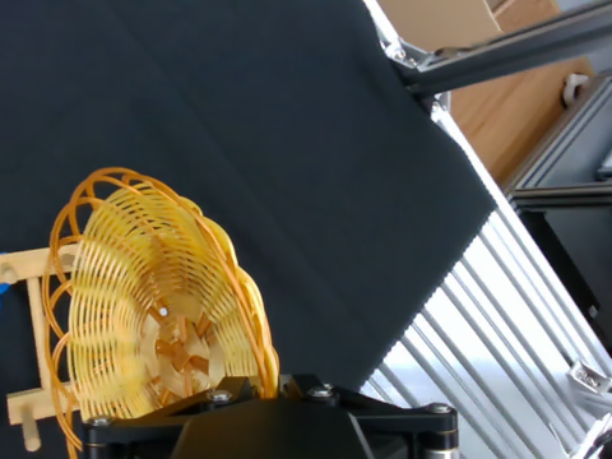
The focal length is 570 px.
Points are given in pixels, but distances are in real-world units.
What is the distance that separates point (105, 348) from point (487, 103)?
6.636ft

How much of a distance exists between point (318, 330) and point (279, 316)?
47 mm

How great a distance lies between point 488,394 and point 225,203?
414 millimetres

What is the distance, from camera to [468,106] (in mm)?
2043

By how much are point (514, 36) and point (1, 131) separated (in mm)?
444

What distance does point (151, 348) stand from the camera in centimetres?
26.8

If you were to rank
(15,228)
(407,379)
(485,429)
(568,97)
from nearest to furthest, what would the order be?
(15,228) < (407,379) < (485,429) < (568,97)

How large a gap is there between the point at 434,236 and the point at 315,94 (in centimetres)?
21.3

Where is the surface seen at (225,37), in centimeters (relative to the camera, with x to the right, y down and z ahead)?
(-7.6, -17.9, 53.9)

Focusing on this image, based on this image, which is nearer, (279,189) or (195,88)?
(195,88)

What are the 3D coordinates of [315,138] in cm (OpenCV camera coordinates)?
(1.0, -9.2, 58.7)

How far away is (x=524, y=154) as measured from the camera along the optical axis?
7.161ft

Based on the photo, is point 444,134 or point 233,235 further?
point 444,134

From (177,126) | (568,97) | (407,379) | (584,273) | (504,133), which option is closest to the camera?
(177,126)

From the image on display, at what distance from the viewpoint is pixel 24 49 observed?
454 millimetres

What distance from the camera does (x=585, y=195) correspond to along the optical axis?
1588 mm

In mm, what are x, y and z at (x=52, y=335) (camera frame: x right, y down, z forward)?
(-207, 87, 461)

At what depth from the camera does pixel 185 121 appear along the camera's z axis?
51.9 centimetres

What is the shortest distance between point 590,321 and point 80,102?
6.245ft

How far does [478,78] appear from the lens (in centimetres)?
56.2

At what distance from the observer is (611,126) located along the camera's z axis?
2079mm

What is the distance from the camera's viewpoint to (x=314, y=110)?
1.922 ft

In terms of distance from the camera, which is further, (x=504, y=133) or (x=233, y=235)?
(x=504, y=133)
